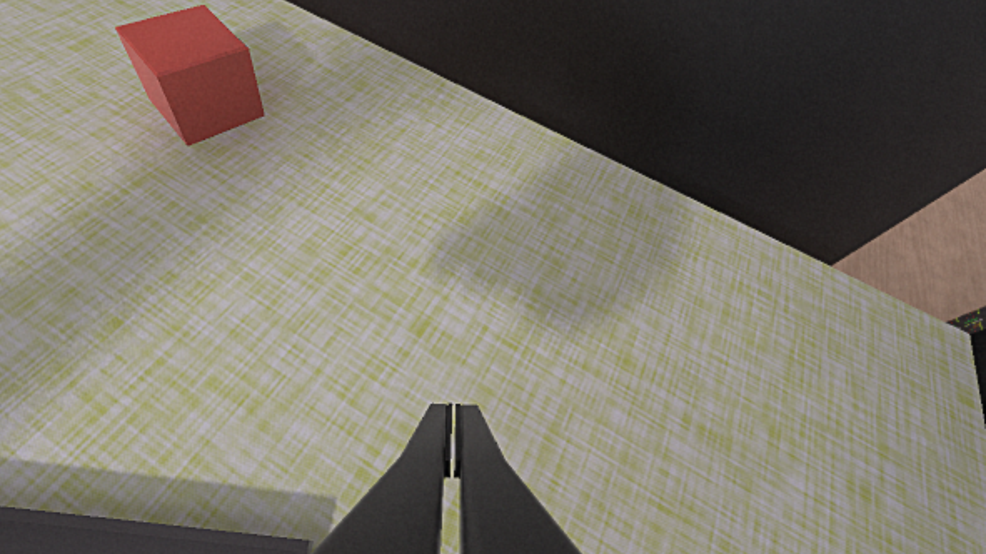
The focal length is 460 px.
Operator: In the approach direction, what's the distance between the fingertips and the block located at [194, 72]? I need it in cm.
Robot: Approx. 12.2 centimeters.
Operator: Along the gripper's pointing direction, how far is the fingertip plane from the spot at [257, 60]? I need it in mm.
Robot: Approx. 210 millimeters.
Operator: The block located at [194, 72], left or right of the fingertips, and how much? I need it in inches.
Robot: 5.6 inches left.
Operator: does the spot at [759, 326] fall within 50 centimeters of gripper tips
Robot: Yes.
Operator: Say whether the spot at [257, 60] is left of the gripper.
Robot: Yes.
